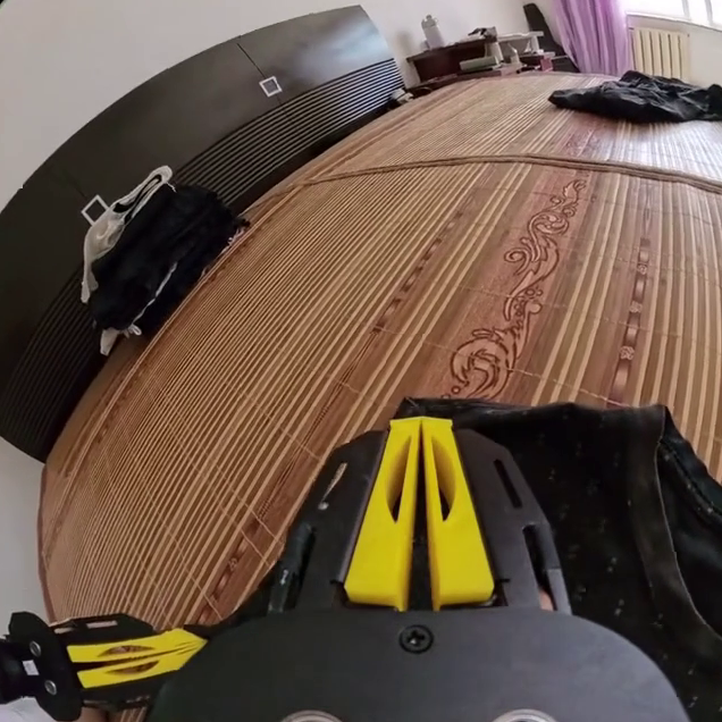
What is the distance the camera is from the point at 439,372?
25.7 cm

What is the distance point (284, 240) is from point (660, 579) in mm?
675

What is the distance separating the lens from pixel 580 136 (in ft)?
1.27

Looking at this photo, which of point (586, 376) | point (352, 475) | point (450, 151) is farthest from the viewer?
point (450, 151)

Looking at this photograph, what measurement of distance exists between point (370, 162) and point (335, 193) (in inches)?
5.66

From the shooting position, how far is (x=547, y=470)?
163mm

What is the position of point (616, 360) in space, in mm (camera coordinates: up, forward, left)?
(3, 183, -186)

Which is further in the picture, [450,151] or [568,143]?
[450,151]

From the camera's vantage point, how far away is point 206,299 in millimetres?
617

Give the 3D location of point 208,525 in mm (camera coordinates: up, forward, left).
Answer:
(-164, 289, 166)

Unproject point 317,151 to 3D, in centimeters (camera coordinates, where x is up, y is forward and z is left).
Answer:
(92.9, 126.7, 22.9)

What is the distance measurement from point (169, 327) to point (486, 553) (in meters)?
0.75

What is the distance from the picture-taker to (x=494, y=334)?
0.823 feet

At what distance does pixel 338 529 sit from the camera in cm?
7.0

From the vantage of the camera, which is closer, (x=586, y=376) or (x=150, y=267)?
(x=586, y=376)

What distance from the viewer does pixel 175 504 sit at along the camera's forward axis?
332mm

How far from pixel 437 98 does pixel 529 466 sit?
58.52 inches

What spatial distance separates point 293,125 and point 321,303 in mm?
1229

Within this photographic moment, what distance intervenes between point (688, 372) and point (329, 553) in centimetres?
25.3

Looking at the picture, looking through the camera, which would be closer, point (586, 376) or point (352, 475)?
point (352, 475)

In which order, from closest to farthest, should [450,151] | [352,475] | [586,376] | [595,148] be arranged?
1. [352,475]
2. [586,376]
3. [595,148]
4. [450,151]

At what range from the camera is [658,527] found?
107 mm

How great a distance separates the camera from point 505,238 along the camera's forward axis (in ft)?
1.02
